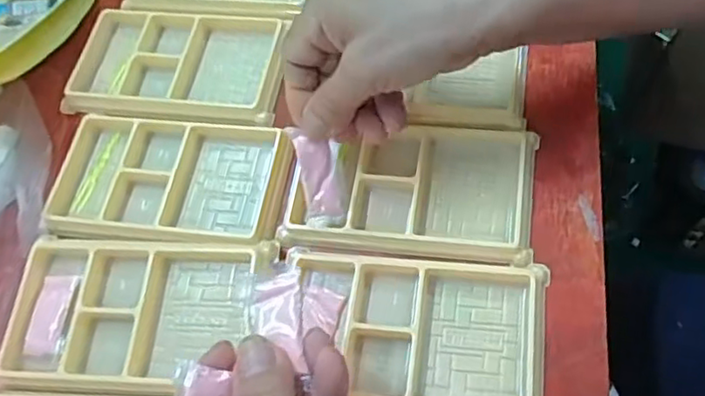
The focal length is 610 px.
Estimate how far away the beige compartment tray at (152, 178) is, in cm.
35.7
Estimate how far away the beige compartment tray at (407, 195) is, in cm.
34.1
